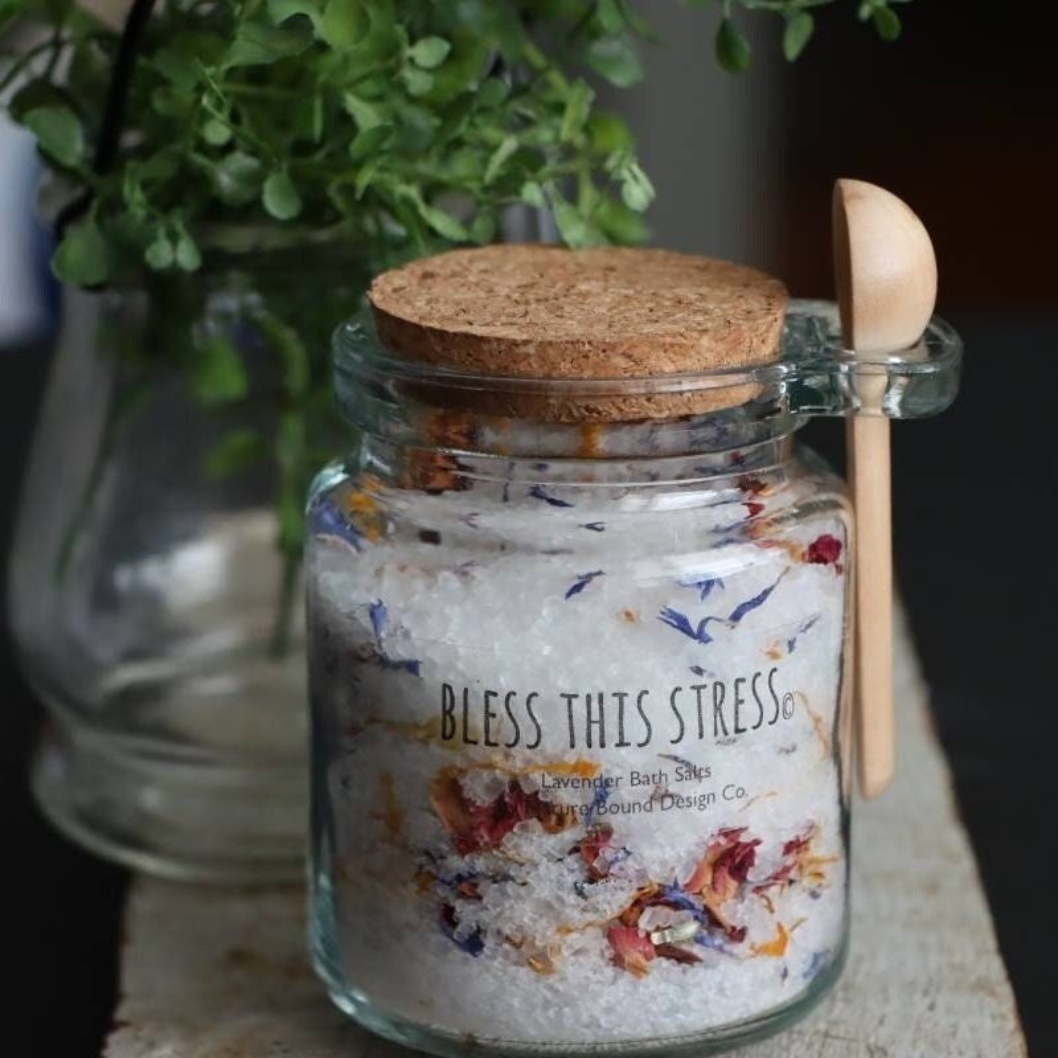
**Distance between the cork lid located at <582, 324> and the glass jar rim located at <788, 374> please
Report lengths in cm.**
3.4

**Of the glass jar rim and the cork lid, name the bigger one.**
glass jar rim

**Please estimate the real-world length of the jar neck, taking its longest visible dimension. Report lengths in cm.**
6.7

